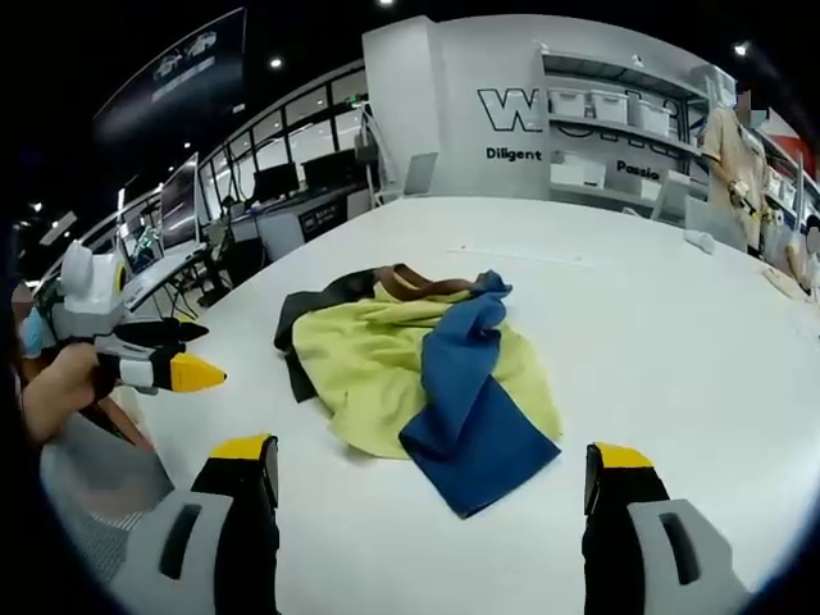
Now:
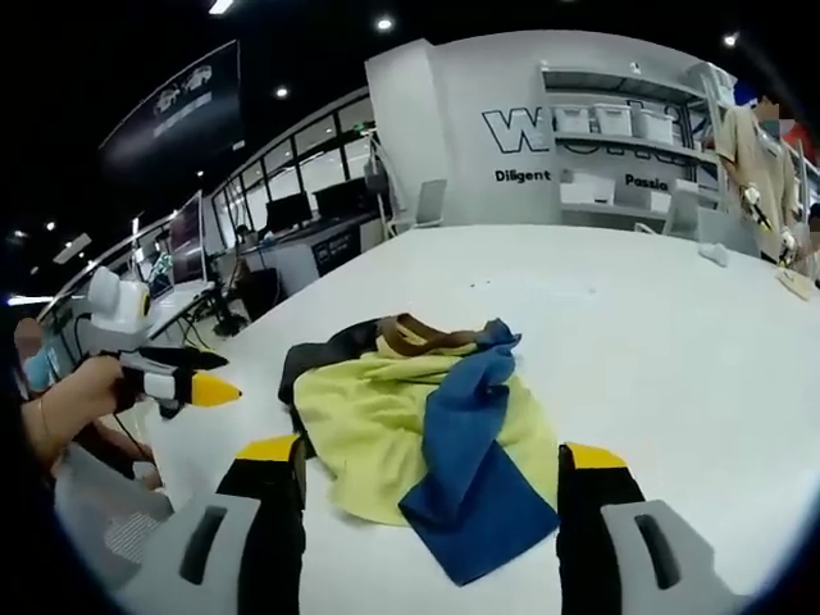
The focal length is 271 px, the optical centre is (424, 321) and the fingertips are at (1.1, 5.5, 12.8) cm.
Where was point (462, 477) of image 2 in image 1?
[461, 408]
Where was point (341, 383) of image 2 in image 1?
[339, 324]
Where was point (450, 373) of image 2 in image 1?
[444, 317]
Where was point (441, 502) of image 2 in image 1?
[441, 431]
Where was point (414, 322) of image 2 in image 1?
[409, 272]
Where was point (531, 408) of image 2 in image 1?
[522, 350]
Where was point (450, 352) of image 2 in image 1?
[443, 299]
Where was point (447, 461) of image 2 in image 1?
[446, 393]
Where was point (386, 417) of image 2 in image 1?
[384, 355]
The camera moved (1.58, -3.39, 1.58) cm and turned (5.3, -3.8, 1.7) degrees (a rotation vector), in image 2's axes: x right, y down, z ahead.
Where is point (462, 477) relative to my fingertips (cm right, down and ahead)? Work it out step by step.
In image 1: (461, 408)
Lens distortion: too large to triangulate
Depth by eye: about 17.1 cm
Right of the camera: about 2.8 cm
Down from the camera: about 11.3 cm
Offset = (right, down, depth) - fingertips = (2.8, 11.3, 17.1) - (1.1, 5.5, 12.8) = (1.7, 5.8, 4.3) cm
Between the fingers? no
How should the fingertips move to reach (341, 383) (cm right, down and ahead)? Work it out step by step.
In image 1: (339, 324)
Lens distortion: too large to triangulate
Depth by eye: about 27.3 cm
Right of the camera: about -8.8 cm
Down from the camera: about 6.7 cm
Offset = (right, down, depth) - fingertips = (-8.8, 6.7, 27.3) - (1.1, 5.5, 12.8) = (-9.9, 1.2, 14.5) cm
Between the fingers? no
